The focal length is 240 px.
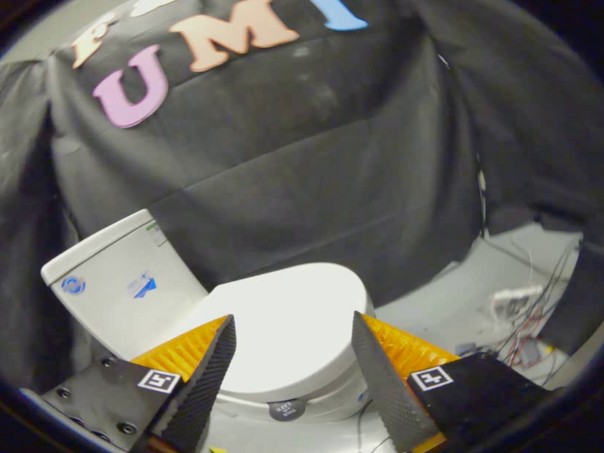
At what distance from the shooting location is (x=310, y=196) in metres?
0.706

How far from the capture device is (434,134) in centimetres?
66.2

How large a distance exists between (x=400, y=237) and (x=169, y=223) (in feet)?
2.491

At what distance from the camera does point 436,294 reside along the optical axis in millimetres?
713

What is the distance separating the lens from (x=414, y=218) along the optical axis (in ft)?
2.466

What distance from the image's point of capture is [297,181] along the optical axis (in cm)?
68.8

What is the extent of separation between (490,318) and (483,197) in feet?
1.961

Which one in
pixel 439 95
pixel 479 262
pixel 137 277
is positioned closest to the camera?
pixel 137 277

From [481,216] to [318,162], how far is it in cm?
75.5

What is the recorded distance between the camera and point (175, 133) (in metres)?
0.595

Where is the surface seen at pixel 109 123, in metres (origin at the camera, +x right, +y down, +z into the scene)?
(-0.644, -0.398, 0.540)

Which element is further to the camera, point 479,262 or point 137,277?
point 479,262

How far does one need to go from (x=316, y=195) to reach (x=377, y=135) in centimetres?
28.8

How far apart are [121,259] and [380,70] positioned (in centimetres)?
92.3

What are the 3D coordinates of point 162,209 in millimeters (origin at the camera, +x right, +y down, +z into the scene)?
(-433, -59, 662)

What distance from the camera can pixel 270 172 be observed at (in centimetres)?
67.0

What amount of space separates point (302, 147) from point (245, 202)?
0.248 metres

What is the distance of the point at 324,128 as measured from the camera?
643mm

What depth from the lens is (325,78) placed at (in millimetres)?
578

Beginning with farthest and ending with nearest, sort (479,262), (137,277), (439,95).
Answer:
1. (479,262)
2. (439,95)
3. (137,277)

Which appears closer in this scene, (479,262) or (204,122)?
(204,122)

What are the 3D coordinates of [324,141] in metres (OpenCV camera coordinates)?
(0.067, -0.282, 0.657)

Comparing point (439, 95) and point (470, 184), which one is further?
point (470, 184)
